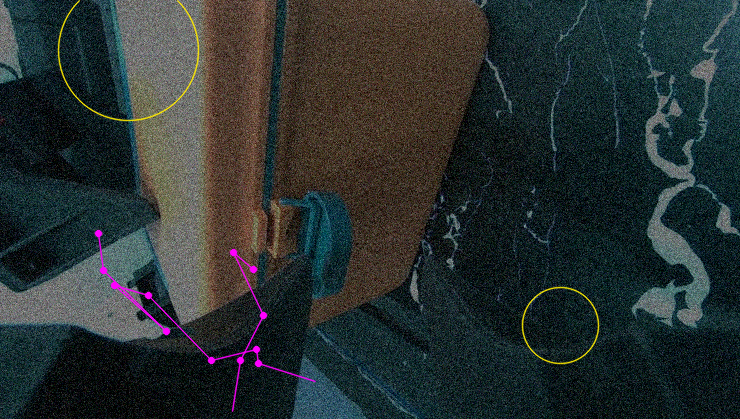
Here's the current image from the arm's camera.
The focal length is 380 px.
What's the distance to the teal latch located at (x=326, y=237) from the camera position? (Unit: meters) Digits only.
0.158

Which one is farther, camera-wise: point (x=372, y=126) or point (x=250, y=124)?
point (x=372, y=126)

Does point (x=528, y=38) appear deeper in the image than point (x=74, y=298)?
no

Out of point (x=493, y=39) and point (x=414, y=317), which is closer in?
point (x=493, y=39)

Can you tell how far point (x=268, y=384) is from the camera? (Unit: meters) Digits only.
0.087

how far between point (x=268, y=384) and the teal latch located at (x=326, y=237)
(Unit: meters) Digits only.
0.077

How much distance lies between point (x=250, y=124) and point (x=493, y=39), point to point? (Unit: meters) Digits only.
0.141

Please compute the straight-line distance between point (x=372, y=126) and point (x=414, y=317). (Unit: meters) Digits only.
0.178

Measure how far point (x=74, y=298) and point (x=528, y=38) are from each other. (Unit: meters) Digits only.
0.524

